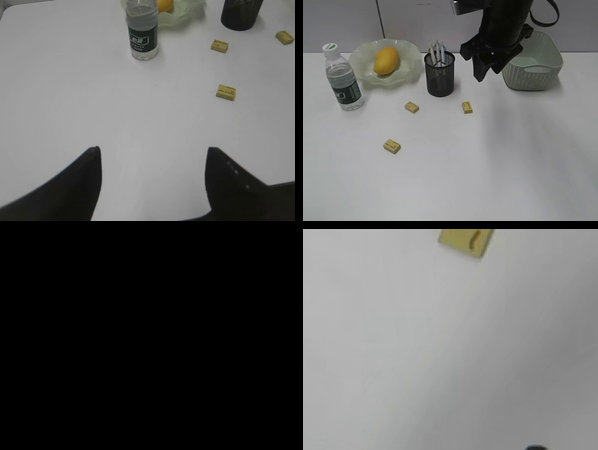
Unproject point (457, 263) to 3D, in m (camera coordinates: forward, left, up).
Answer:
(0.266, -0.003, 0.036)

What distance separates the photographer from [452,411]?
0.916 ft

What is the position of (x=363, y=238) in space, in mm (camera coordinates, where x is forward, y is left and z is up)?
(264, 41, 48)

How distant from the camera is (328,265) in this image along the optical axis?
0.27 metres

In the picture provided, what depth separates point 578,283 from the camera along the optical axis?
0.880 ft

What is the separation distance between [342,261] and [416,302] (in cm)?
4.0

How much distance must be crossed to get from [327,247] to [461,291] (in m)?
0.07

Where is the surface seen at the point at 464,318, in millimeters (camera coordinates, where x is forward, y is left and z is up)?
(271, -7, 10)

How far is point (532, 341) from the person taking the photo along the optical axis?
0.896ft

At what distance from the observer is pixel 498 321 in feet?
0.89

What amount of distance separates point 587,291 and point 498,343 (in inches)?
1.93

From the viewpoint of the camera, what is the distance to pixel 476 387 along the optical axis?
0.909 feet

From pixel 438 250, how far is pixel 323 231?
5.5 cm

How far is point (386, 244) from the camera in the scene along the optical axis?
26.5cm

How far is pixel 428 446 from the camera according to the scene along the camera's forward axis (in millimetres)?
282

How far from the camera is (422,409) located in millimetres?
279

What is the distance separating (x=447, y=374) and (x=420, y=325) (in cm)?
2.8

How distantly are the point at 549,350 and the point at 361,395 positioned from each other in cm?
9.7
